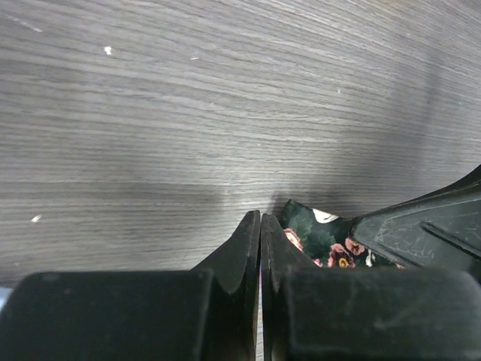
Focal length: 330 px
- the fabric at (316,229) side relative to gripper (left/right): right
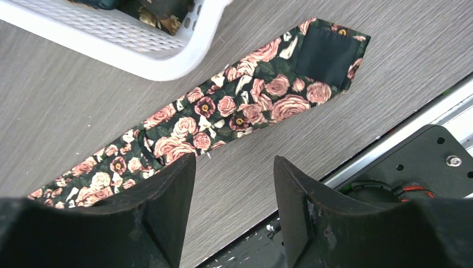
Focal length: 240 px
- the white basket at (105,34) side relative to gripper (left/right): left
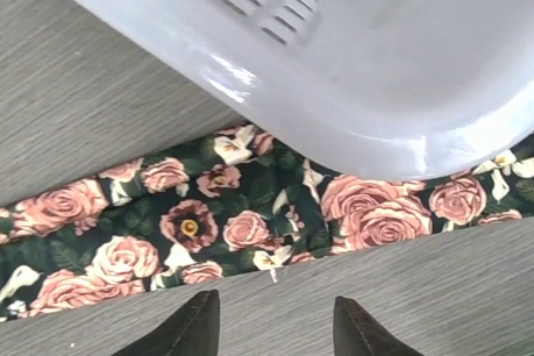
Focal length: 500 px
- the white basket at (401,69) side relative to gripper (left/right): right
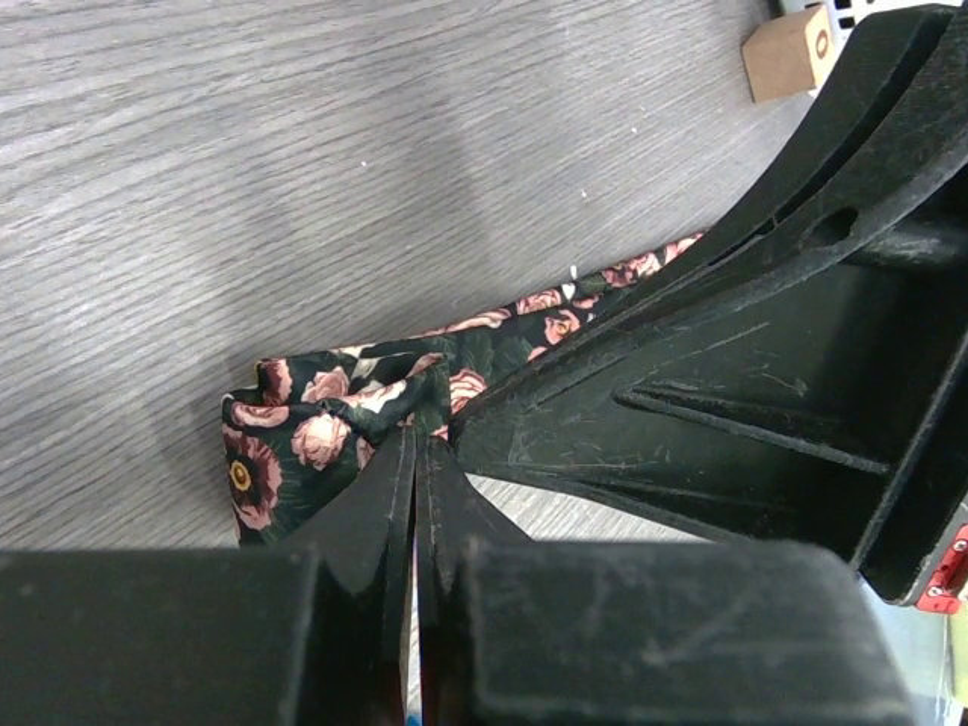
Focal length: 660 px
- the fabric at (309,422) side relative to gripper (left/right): left
